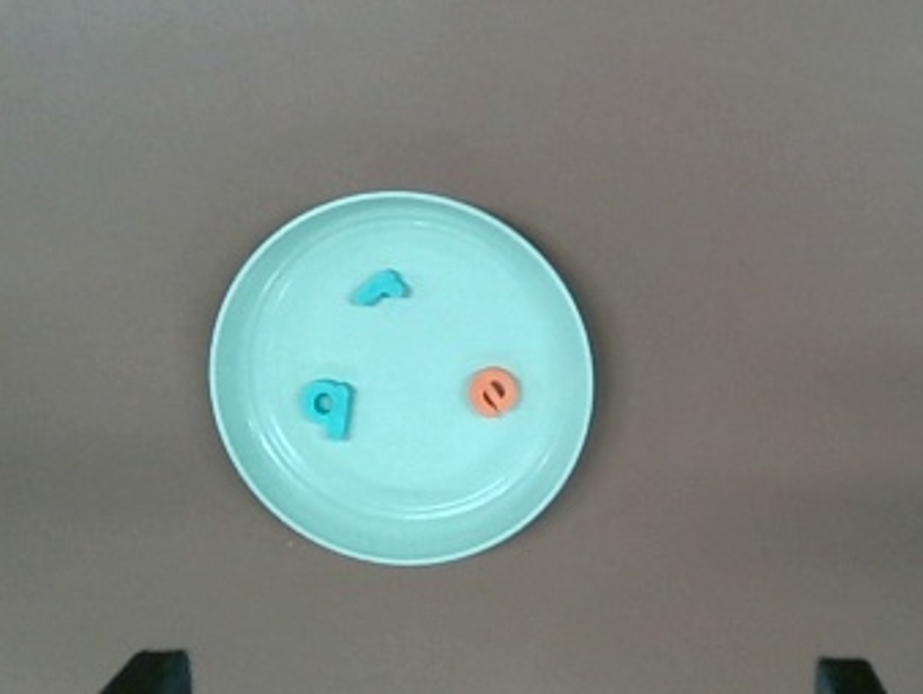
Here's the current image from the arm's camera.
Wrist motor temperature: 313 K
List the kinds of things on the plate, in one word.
Letters

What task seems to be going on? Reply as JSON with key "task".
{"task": "possibly picking up or placing small letters"}

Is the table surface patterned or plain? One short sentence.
The surface is a plain brownish grey with no clear pattern.

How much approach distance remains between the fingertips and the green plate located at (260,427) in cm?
39.8 cm.

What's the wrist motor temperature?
313 K

